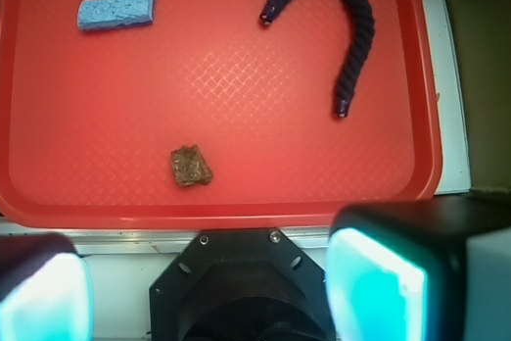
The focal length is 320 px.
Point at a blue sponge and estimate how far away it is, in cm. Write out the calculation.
Pixel: (116, 9)
Edge pixels: (77, 17), (153, 5)
Size in pixels = √((153 - 77)² + (17 - 5)²) = 77 px
Physical size ≈ 7.2 cm
Depth = focal length · physical size / size in pixels = 320 · 7.2 / 77 = 29.9 cm
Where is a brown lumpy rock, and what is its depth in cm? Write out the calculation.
Pixel: (192, 166)
Edge pixels: (189, 146), (193, 184)
Size in pixels = √((193 - 189)² + (184 - 146)²) = 38 px
Physical size ≈ 3.3 cm
Depth = focal length · physical size / size in pixels = 320 · 3.3 / 38 = 27.8 cm
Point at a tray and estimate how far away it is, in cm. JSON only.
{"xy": [209, 215], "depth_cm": 27.5}
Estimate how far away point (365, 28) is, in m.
0.298
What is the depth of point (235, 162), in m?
0.295
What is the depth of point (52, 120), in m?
0.297
